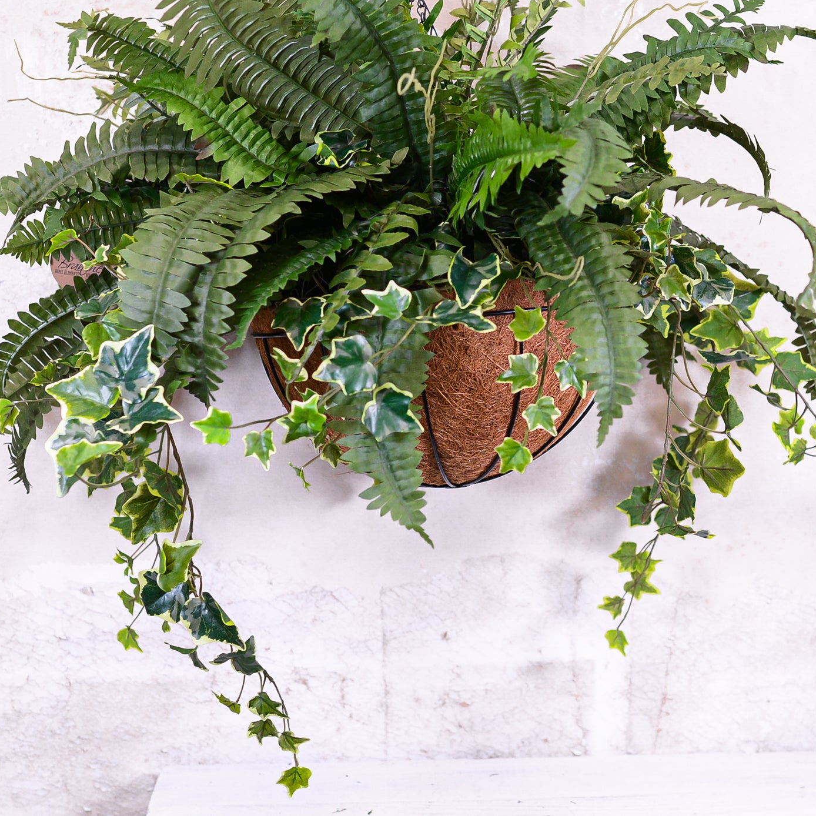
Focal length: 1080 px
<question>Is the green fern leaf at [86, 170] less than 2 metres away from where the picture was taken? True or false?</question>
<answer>True.</answer>
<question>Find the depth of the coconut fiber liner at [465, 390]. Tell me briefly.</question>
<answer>Roughly 0.836 metres from the viewpoint.</answer>
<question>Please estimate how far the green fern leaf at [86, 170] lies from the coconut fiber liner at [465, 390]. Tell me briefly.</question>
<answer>0.339 metres</answer>
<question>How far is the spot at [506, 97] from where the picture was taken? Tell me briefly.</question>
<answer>Around 0.769 metres.</answer>
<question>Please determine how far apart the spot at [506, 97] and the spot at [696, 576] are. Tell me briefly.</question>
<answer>The distance is about 0.640 metres.</answer>
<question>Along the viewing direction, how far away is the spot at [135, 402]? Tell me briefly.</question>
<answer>Close to 0.727 metres.</answer>
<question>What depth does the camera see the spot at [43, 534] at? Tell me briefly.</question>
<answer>The spot at [43, 534] sits about 1.152 metres away.</answer>
